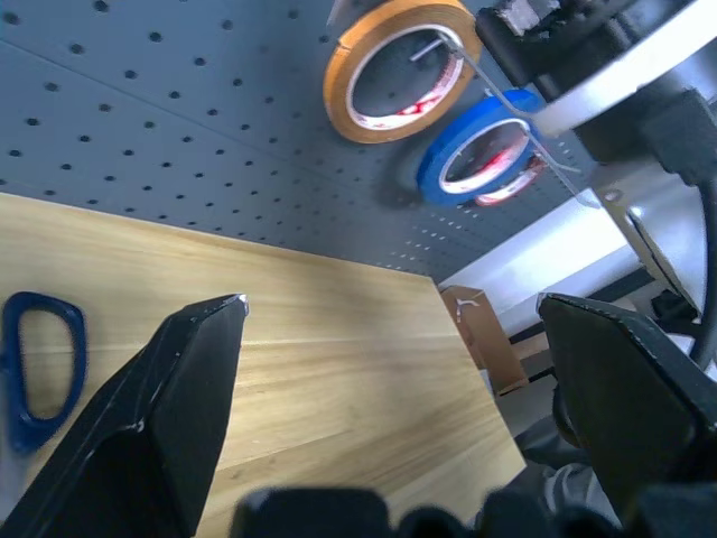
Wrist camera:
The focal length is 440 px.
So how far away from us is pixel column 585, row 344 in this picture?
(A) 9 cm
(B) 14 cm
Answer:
A
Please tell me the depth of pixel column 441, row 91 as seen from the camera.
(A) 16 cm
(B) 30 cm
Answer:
B
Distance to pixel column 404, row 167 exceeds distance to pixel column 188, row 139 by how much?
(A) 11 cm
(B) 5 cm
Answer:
A
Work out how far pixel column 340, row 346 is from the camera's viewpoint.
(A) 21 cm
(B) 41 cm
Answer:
B
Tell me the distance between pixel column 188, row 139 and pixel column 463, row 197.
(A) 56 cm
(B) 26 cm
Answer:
B
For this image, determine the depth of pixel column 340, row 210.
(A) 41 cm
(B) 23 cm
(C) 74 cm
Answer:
A
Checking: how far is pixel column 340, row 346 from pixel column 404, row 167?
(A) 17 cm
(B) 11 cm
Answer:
A
